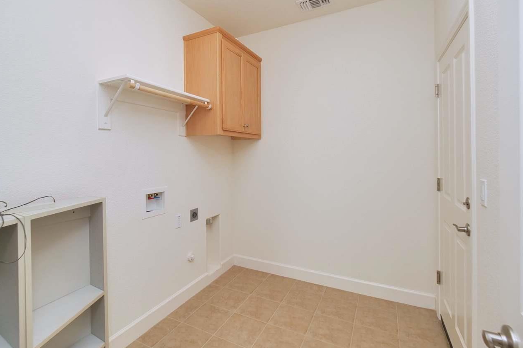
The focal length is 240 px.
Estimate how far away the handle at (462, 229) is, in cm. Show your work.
Endpoints: (453, 226), (469, 226)
Real size ~ 9.1 cm
Size in the image = 469 - 453 = 16 px
Depth = focal length * real size / size in the image = 240 * 9.1 / 16 = 136.5 cm
